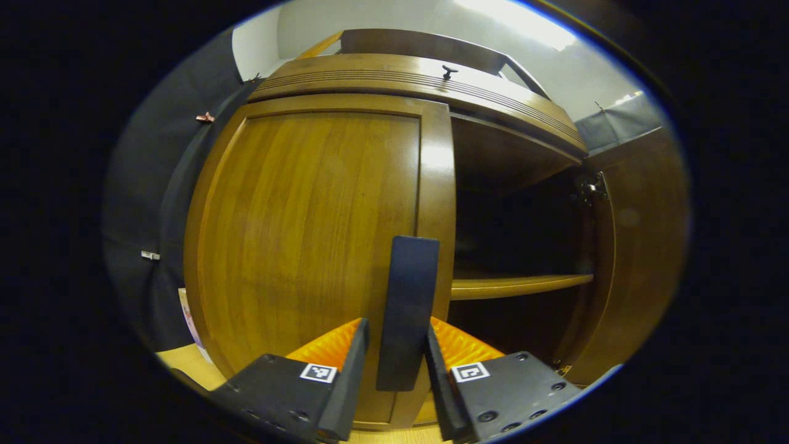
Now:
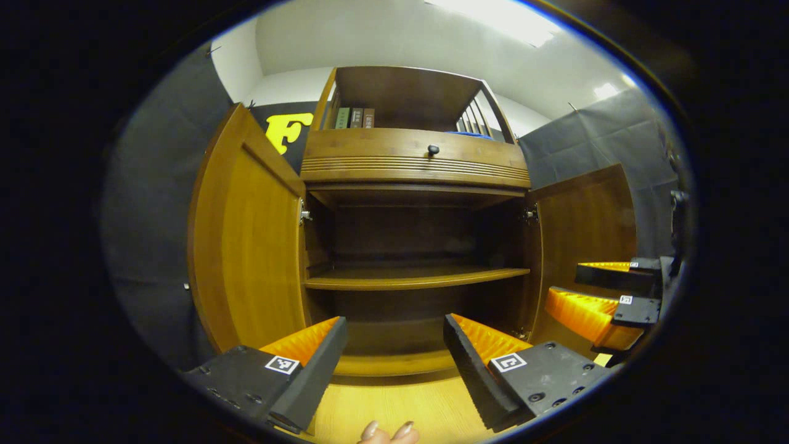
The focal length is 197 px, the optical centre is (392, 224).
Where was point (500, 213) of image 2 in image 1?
[542, 194]
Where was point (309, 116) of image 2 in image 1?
hidden
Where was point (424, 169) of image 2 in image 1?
[436, 87]
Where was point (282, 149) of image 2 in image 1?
hidden
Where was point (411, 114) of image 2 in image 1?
hidden
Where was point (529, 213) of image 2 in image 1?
[591, 187]
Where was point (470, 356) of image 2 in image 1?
on the gripper
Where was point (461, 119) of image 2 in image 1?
hidden
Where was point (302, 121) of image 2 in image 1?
hidden
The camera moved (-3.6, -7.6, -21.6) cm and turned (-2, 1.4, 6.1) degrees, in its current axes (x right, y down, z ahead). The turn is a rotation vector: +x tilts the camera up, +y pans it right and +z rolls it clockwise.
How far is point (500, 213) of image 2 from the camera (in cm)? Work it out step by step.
In image 1: (542, 194)
Lens distortion: too large to triangulate
Depth by eye ≈ 54.9 cm
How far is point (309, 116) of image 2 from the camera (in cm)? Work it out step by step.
In image 1: hidden, so can't triangulate
Depth by eye ≈ 88.4 cm
